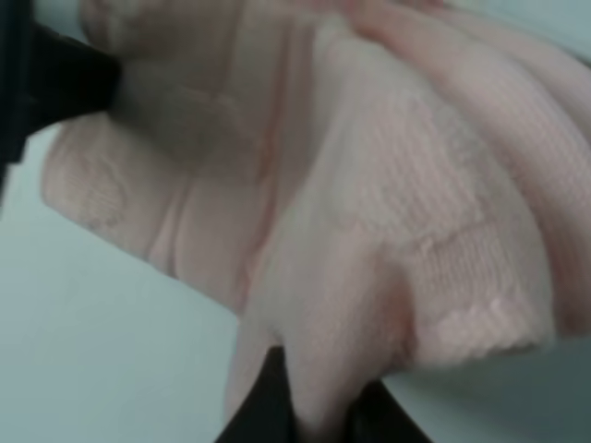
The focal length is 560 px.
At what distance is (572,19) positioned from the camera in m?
0.16

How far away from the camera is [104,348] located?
0.856 feet

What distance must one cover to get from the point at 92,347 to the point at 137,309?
0.04 metres

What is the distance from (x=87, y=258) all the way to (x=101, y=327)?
3.2 centimetres

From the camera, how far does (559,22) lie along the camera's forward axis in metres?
0.16

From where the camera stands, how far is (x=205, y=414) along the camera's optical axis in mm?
243

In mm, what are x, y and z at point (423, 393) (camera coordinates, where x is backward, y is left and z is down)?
(-199, -44, 60)

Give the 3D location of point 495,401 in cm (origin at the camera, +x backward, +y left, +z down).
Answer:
(-18.9, -6.6, 5.9)

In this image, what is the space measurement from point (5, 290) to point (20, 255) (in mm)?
24

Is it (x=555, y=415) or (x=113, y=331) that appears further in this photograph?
(x=113, y=331)

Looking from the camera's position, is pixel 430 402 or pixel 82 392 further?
pixel 82 392

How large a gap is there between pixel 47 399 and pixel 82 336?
4.8cm

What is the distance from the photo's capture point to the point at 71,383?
0.28 metres

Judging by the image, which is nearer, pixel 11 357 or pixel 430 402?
pixel 430 402

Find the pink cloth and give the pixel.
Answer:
(369,185)

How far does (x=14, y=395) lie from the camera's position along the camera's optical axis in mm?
297

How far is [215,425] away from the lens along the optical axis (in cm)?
24.1

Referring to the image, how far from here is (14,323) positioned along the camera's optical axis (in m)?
0.28
